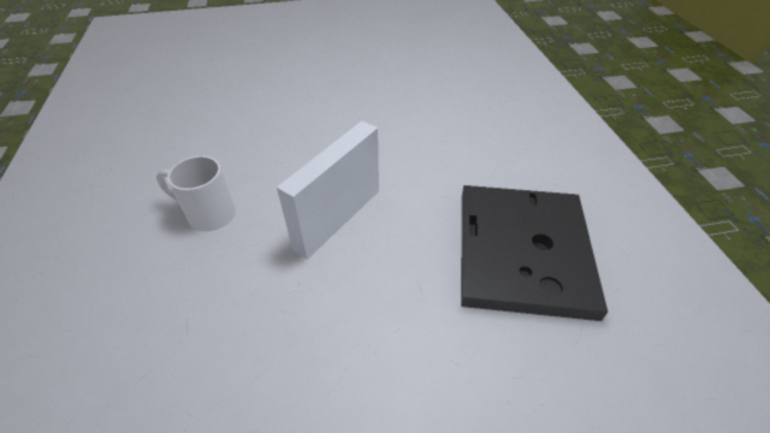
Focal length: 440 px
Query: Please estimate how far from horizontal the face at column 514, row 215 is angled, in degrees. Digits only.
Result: 0
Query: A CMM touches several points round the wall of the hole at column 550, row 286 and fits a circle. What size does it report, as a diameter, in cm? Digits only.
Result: 2.8
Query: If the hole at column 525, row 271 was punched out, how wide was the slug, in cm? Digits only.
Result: 1.7
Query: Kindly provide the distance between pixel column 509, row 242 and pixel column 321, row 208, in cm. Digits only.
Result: 24.8
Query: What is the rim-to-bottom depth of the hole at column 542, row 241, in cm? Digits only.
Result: 2.0
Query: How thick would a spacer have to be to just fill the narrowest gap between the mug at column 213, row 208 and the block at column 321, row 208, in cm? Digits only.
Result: 11.0
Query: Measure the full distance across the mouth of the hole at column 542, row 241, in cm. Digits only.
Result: 2.8
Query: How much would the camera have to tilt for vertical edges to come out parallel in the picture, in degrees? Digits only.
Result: 48
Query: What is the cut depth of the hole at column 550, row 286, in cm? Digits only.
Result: 0.6
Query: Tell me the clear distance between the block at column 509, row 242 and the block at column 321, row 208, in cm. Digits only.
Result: 12.5
